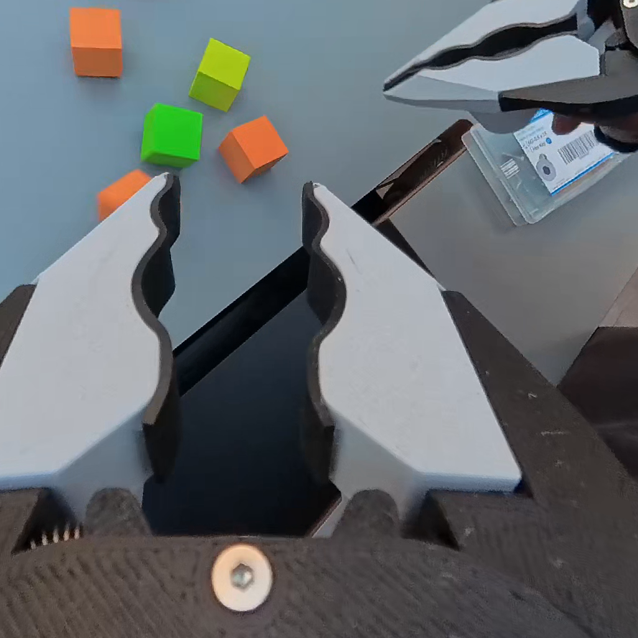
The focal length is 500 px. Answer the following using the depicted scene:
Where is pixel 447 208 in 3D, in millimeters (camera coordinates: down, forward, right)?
(-80, 355, 87)

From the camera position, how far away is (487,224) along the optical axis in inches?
14.55

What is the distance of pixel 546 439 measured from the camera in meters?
0.077

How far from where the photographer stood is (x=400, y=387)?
0.264ft

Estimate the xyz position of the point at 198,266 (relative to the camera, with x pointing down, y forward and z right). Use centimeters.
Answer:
(-3.0, 26.6, -6.7)

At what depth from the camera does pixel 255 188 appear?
0.289m

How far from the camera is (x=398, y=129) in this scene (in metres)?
0.346

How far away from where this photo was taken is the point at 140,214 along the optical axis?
0.346 feet

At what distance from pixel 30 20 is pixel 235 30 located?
0.410 ft

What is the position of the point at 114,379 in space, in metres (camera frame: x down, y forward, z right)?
(0.009, 0.075, -0.031)

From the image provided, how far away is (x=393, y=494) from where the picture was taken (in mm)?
72

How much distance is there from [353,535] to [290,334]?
225 millimetres

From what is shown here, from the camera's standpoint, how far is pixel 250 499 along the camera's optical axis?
0.868ft

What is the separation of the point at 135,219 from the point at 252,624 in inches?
3.15

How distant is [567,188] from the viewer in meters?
0.385
